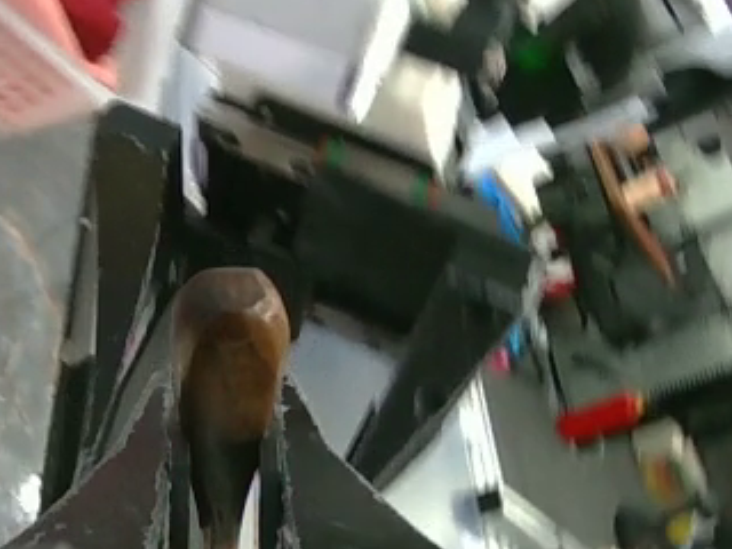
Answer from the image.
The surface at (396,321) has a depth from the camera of 0.258 m.
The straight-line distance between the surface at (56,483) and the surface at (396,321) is 0.267 m.
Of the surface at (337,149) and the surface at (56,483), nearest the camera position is the surface at (337,149).
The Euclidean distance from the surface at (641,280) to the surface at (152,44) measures 3.424 m.
